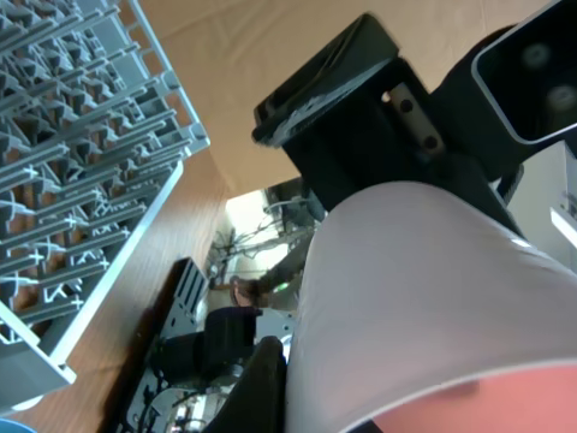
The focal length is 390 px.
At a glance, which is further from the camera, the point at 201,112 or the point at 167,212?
the point at 201,112

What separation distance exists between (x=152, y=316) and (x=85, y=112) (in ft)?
0.99

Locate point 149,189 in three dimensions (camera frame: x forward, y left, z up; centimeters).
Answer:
(60.9, 21.6, 4.2)

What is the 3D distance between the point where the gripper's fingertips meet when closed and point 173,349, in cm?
46.8

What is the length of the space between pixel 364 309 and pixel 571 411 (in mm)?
64

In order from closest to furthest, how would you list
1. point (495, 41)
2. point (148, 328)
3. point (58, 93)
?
point (495, 41)
point (58, 93)
point (148, 328)

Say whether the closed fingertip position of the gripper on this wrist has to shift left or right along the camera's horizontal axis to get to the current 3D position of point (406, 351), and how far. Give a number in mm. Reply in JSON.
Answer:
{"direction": "right", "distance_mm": 17}

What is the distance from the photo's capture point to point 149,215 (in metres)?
0.59

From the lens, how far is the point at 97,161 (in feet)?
1.68

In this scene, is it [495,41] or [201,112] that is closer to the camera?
[495,41]

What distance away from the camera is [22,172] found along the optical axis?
328 millimetres

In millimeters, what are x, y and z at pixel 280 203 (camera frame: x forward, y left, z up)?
(3423, 68, 110)

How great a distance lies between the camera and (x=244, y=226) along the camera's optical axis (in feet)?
10.11

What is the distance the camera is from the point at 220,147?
3.097 feet

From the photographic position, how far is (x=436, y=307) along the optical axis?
6.1 cm

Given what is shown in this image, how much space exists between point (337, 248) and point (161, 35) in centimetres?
85.9

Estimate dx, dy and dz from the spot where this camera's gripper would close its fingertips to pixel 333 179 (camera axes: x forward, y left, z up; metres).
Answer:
(0.091, -0.022, 0.051)

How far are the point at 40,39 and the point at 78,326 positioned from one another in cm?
35.2

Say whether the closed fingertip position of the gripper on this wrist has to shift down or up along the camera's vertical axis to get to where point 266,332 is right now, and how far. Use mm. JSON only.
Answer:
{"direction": "down", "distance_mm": 108}

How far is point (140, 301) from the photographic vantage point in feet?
1.82

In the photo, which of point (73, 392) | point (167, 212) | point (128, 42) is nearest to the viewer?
point (73, 392)

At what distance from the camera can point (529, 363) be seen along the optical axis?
0.156 ft

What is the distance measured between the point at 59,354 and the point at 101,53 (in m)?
0.45

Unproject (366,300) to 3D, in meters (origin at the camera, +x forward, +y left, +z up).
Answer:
(0.069, -0.014, -0.015)

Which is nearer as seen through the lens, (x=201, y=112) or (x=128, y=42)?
(x=128, y=42)

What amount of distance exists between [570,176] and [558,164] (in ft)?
0.52

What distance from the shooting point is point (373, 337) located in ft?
0.20
